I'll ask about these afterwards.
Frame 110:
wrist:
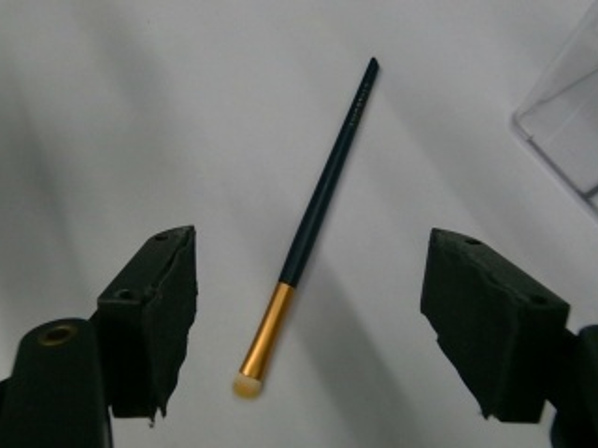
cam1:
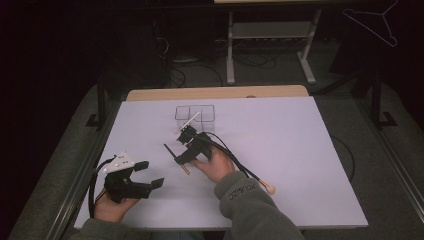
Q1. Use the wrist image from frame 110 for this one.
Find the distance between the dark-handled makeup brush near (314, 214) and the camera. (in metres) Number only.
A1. 0.166

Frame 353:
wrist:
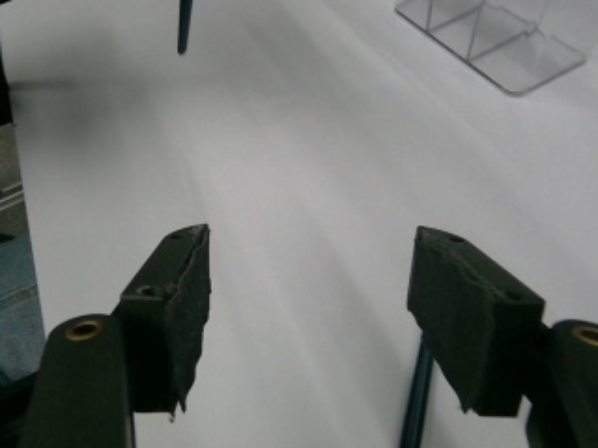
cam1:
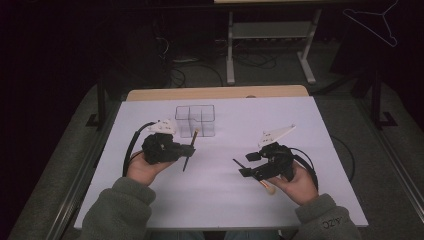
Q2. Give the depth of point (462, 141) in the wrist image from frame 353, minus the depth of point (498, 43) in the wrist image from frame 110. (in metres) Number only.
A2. 0.056

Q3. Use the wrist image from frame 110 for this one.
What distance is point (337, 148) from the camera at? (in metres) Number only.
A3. 0.175

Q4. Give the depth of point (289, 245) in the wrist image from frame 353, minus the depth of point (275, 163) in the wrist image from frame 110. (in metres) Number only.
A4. 0.045

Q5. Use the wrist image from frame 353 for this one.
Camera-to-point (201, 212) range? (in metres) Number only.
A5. 0.242

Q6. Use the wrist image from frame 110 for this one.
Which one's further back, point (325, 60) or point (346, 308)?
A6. point (325, 60)

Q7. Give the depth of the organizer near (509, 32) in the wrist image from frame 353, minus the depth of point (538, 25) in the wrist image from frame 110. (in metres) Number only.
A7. 0.090

